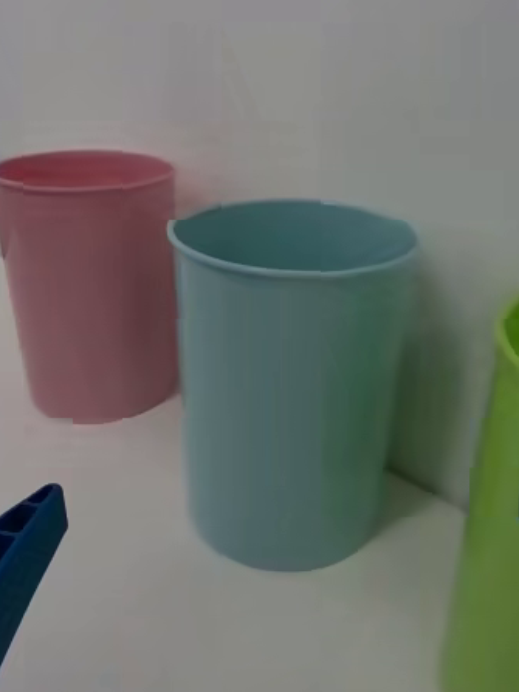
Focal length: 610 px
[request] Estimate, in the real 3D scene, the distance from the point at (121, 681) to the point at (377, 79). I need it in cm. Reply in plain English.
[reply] It's about 42.0 centimeters.
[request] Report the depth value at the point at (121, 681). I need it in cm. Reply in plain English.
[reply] It's 35.3 centimeters away.
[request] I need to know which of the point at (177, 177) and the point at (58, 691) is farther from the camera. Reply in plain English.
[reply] The point at (177, 177).
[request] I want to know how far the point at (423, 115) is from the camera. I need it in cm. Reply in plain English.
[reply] Looks like 40.6 centimeters.
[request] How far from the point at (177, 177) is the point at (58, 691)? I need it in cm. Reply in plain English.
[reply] They're about 45.5 centimeters apart.
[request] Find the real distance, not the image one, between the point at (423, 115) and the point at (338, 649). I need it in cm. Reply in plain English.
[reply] I'd say 35.1 centimeters.
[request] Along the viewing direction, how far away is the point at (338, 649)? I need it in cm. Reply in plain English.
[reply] Roughly 37.3 centimeters from the viewpoint.
